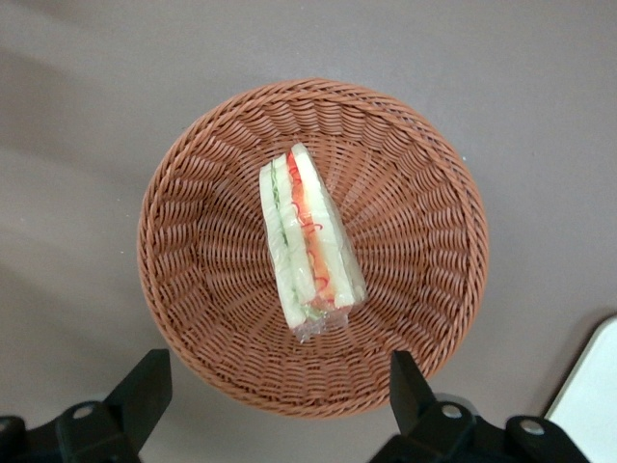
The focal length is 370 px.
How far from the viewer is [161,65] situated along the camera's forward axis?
335 mm

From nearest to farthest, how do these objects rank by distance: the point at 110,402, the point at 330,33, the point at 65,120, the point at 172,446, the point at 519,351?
the point at 110,402
the point at 330,33
the point at 65,120
the point at 519,351
the point at 172,446

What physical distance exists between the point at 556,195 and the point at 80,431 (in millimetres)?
389

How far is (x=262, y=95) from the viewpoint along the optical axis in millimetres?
284

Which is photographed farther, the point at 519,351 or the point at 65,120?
the point at 519,351

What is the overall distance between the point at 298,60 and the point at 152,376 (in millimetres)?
288

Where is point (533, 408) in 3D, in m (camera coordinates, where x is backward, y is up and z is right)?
(-0.392, -0.181, 0.235)

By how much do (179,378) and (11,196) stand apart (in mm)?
250

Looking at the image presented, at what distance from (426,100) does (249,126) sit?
0.158 m

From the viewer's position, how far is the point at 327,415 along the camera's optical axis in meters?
0.340

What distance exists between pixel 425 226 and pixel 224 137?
19.3 cm

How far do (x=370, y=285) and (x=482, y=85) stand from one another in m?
0.203

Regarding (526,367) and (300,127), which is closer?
(300,127)

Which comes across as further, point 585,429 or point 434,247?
point 585,429

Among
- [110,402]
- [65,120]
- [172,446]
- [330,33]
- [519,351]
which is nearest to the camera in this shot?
[110,402]

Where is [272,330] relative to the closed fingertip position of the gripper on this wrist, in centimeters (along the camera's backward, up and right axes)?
(-20.6, -4.0, -2.6)

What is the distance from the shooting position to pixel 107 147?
353mm

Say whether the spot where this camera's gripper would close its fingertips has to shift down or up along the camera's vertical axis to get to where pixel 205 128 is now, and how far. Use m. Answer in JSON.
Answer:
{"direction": "up", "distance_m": 0.136}

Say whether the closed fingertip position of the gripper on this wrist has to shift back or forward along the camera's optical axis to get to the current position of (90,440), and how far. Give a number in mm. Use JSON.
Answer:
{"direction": "back", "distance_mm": 71}

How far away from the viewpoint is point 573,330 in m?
0.371

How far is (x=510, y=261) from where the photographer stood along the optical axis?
35.9cm

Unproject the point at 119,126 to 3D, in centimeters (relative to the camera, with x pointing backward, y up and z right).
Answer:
(-34.8, 10.3, -18.0)

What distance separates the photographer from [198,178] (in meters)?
0.326

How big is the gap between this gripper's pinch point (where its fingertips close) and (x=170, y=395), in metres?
0.048

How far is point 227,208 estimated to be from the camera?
34.6cm

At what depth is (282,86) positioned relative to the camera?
0.280 m

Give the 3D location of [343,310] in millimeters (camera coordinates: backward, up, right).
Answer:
(-239, -47, 21)
